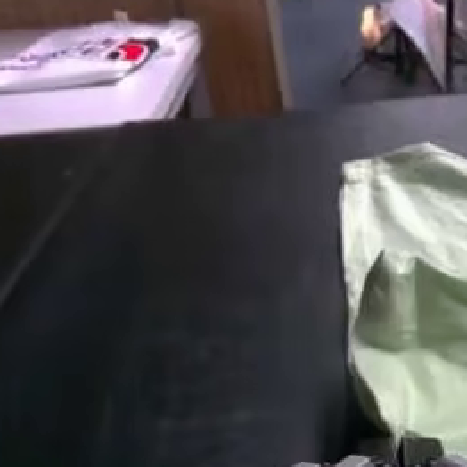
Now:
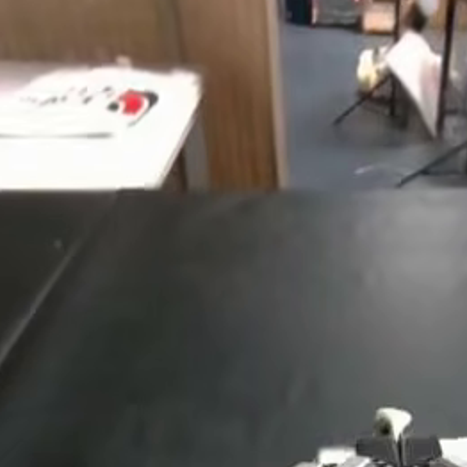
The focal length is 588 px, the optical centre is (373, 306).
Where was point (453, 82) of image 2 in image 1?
[459, 32]
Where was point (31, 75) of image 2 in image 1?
[32, 38]
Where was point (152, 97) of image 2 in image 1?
[152, 44]
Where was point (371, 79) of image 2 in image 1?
[375, 35]
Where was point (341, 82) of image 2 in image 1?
[345, 42]
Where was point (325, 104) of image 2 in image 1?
[330, 65]
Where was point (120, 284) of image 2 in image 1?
[132, 202]
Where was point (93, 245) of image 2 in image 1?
[103, 172]
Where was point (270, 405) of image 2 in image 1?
[286, 289]
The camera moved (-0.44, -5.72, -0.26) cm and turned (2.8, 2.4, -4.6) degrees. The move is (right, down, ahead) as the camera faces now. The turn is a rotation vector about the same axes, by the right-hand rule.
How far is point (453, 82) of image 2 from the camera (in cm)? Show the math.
Same point in image 1: (459, 32)
Lens distortion: small
With the camera's turn undone = (459, 32) rotated by (-2.8, -2.4, 4.6) degrees = (452, 74)
Shift in y = 74 - 82 = -8 px, too small to triangulate
Estimated depth: about 336.3 cm
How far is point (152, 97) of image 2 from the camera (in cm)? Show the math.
Same point in image 1: (152, 44)
Lens distortion: small
With the camera's turn undone = (152, 44) rotated by (-2.8, -2.4, 4.6) degrees = (149, 56)
Shift in y = 56 - 97 = -41 px
Pixels from centre = 56 - 306 = -250 px
Depth = (focal length * move down - pixels from centre * move ahead) / shift = (588 * (-5.72) - (-250) * (-0.26)) / (-41) = (-3363.36 - 65) / (-41) = -3428.36 / (-41) = 83.6 cm
